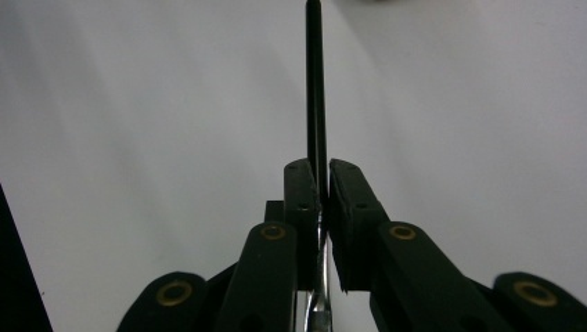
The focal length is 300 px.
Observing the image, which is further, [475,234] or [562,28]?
[562,28]

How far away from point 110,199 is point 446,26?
0.852 feet

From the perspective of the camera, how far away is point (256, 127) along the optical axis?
7.92 inches

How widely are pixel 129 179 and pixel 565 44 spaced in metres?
0.315

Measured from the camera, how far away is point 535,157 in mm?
197

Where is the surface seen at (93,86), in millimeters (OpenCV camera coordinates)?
(-138, -55, 207)

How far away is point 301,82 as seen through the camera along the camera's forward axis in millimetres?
208

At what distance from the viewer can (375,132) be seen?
0.658 ft

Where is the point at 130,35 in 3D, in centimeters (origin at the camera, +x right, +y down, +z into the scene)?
(-11.7, -9.4, 21.5)

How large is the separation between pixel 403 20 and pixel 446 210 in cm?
13.8

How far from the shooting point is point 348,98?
205 mm

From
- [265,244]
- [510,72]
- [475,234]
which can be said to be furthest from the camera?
[510,72]

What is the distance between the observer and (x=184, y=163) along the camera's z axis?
0.644 ft

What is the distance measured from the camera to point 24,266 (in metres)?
0.185

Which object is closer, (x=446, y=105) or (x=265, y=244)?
(x=265, y=244)

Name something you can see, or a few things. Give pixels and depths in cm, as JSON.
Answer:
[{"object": "pen", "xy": [314, 83], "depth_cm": 10.2}]

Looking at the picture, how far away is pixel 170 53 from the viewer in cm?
21.2

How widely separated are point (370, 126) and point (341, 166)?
0.370 ft
